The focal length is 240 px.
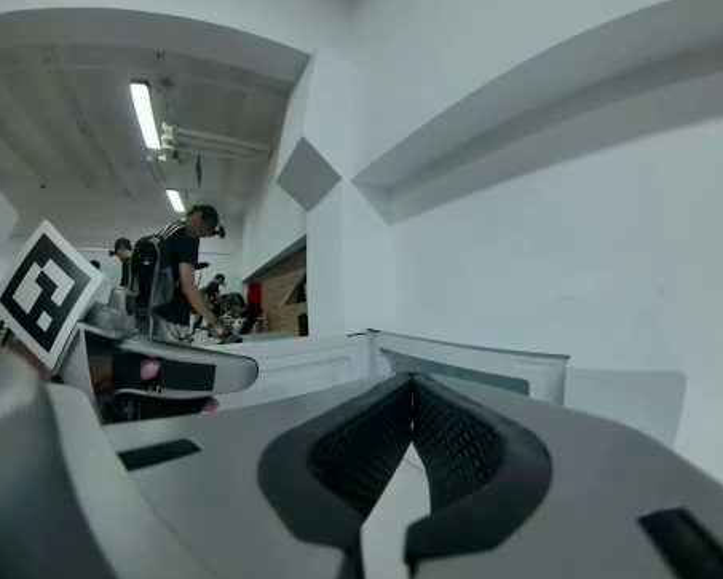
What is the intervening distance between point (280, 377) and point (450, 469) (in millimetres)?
352

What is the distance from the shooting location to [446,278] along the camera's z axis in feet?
2.08

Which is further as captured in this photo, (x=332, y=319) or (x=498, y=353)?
(x=332, y=319)

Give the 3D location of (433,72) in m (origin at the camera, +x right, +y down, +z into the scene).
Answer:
(0.146, -0.521, 0.423)

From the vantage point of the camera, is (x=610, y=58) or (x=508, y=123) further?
(x=508, y=123)

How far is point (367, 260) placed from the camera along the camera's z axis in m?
0.81

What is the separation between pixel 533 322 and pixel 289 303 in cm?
109.4

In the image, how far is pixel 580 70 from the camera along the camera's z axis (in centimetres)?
21.2

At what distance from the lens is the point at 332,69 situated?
29.53 inches

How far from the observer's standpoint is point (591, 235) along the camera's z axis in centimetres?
30.8

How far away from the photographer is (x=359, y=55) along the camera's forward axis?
2.468 feet

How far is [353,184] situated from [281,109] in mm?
2271

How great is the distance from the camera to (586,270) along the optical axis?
0.32 metres

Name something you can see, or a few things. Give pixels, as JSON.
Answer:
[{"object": "microwave", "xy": [470, 369]}]

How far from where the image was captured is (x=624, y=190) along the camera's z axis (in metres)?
0.24

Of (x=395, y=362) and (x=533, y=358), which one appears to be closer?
(x=533, y=358)

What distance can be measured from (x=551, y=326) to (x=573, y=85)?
0.51 m

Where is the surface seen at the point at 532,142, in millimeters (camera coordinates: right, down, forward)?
(362, -319, 377)
